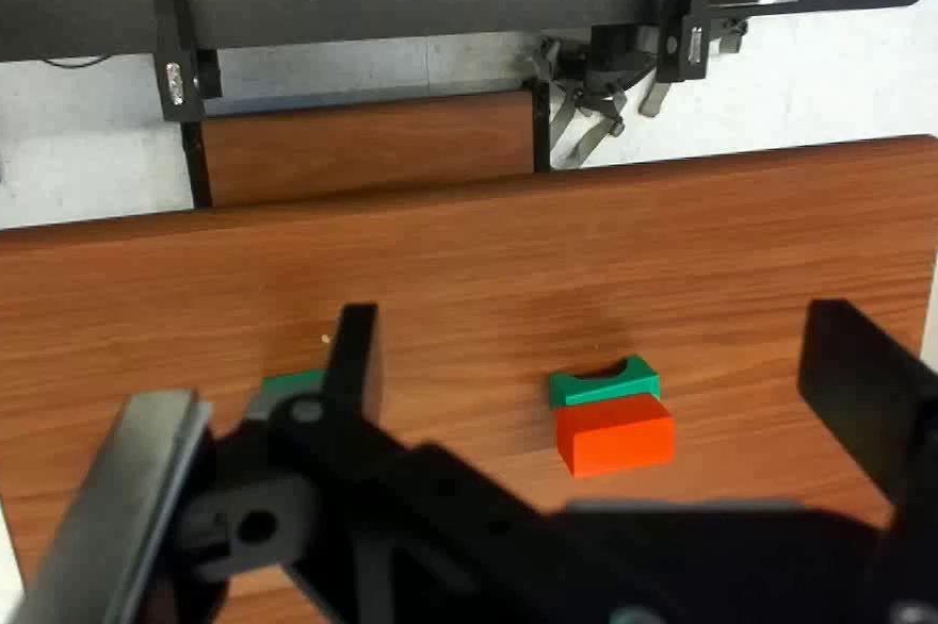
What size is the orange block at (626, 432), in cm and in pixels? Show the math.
True size ≈ 6.7 cm
Opposite edges: (558, 445), (672, 425)
Size in pixels = sqrt((672 - 558)^2 + (445 - 425)^2) = 116 px
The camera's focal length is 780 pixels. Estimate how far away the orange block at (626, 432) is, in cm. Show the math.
Distance from the camera = focal length * true size / size in pixels = 780 * 6.7 / 116 = 45.1 cm
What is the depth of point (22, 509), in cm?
44.1
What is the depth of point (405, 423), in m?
0.49
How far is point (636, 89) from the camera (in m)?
1.21
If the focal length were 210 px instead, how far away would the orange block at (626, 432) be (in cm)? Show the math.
Distance from the camera = focal length * true size / size in pixels = 210 * 6.7 / 116 = 12.1 cm
